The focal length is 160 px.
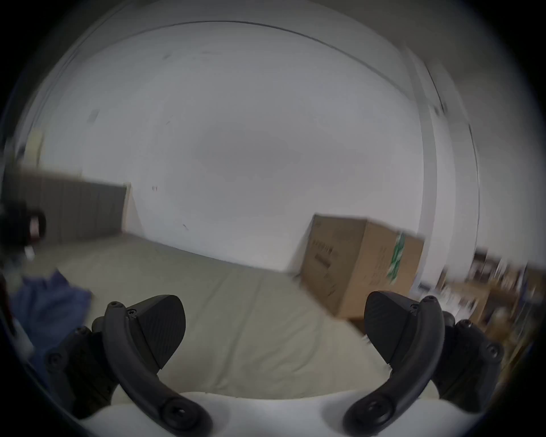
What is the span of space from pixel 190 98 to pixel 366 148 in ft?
5.28

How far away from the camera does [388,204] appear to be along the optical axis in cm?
127.0

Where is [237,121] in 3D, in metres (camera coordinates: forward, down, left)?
(1.087, -0.756, 0.273)

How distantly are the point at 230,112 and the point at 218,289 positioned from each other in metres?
1.24

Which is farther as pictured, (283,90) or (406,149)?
(406,149)

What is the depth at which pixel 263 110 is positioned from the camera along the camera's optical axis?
1.10 m

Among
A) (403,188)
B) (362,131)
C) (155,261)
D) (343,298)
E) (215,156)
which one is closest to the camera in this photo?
(343,298)

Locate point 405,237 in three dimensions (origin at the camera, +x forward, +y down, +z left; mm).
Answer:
(639, 96, -677)

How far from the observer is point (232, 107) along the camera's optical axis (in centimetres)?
107.4

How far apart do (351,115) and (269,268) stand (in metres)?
1.50

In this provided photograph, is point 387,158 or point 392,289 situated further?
point 387,158

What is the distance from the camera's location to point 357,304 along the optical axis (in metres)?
0.63

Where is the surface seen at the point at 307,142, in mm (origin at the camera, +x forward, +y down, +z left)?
(1153, -590, -269)

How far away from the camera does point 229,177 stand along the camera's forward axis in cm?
111.3

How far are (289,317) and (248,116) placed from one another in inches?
52.35

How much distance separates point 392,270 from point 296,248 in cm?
70.1

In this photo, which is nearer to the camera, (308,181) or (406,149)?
(308,181)

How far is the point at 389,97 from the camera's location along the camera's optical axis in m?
1.19

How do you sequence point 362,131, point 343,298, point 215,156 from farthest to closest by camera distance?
point 362,131, point 215,156, point 343,298

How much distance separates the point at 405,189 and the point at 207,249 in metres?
1.94

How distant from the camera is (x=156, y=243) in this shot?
1.05 meters

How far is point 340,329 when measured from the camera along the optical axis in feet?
1.66

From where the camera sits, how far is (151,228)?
106.7 centimetres
